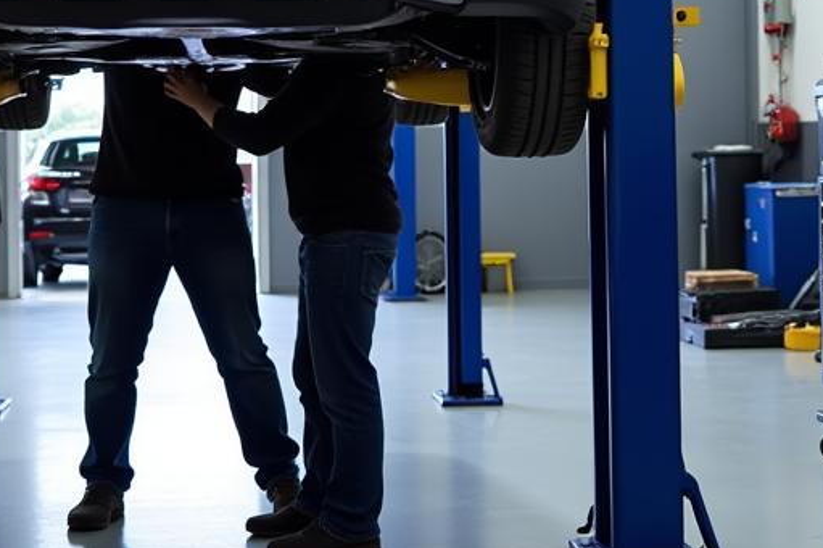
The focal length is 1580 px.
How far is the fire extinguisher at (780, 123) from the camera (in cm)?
1141.4
